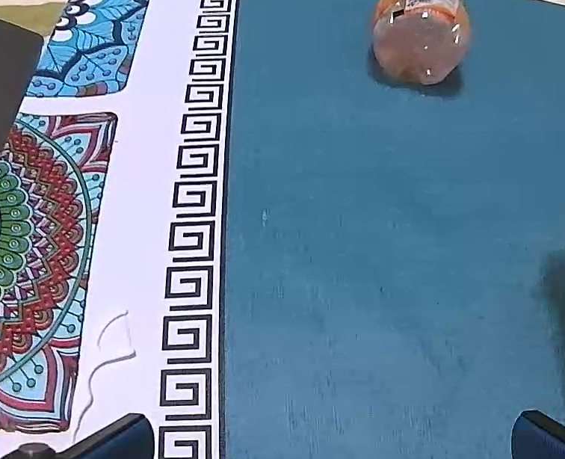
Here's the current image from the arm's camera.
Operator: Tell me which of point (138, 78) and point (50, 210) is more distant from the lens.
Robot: point (138, 78)
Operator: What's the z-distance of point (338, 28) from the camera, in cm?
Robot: 36.4
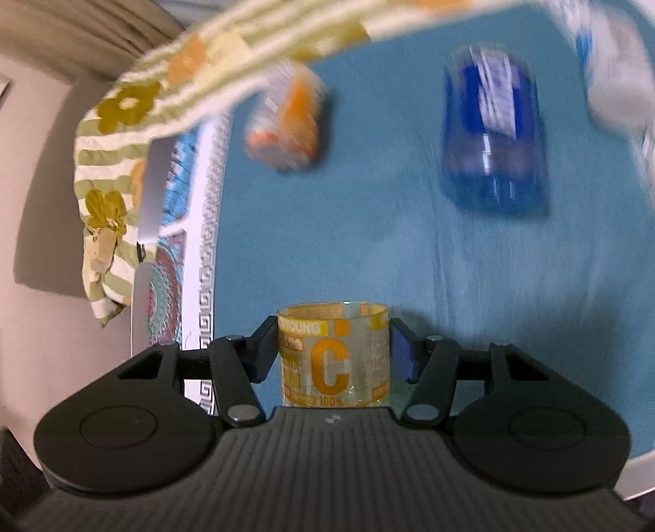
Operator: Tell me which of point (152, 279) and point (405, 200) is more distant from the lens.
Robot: point (152, 279)
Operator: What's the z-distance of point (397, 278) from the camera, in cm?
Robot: 21.0
